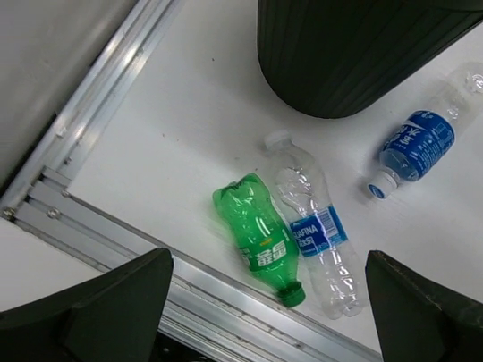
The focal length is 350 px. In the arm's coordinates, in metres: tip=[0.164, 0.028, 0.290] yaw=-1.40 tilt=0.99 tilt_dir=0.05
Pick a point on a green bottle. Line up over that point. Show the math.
Green bottle: at (255, 234)
Spot straight below the gripper: (235, 254)
Gap right in the picture ≈ 0.019 m
Gap up in the picture ≈ 0.021 m
Picture right, in the arm's axes = (cos(yaw), sin(yaw)) = (cos(-1.40), sin(-1.40)) = (0.170, -0.985)
Picture up, in the arm's axes = (-sin(yaw), cos(yaw)) = (0.985, 0.170)
Move = gap right × picture right + gap up × picture up = 0.019 × (0.170, -0.985) + 0.021 × (0.985, 0.170) = (0.024, -0.015) m
Goal = tip + move = (0.164, 0.028) + (0.024, -0.015) = (0.188, 0.013) m
Distance to move = √(0.024² + (-0.015)²) = 0.028 m
Lined up before moving (within 0.02 m)? 0.028 ≥ 0.02, so no
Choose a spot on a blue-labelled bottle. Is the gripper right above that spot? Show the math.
Blue-labelled bottle: at (420, 144)
Spot straight below the gripper: (235, 254)
Gap right in the picture ≈ 0.213 m
Gap up in the picture ≈ 0.130 m
Picture right, in the arm's axes = (cos(yaw), sin(yaw)) = (cos(-1.40), sin(-1.40)) = (0.170, -0.985)
Picture up, in the arm's axes = (-sin(yaw), cos(yaw)) = (0.985, 0.170)
Move = gap right × picture right + gap up × picture up = 0.213 × (0.170, -0.985) + 0.130 × (0.985, 0.170) = (0.164, -0.188) m
Goal = tip + move = (0.164, 0.028) + (0.164, -0.188) = (0.328, -0.160) m
Distance to move = √(0.164² + (-0.188)²) = 0.249 m
Lined up (within 0.02 m)? 0.249 ≥ 0.02, so no
